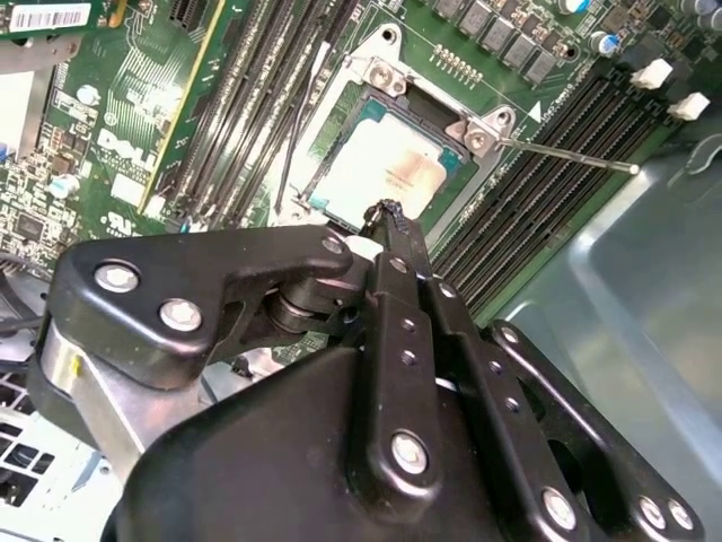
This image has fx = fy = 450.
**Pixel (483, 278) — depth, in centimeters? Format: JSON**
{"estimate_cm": 22.0}

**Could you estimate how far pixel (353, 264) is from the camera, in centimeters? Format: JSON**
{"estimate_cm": 12.5}

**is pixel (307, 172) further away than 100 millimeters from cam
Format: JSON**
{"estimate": true}

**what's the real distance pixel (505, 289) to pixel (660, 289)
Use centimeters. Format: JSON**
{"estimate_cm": 7.3}

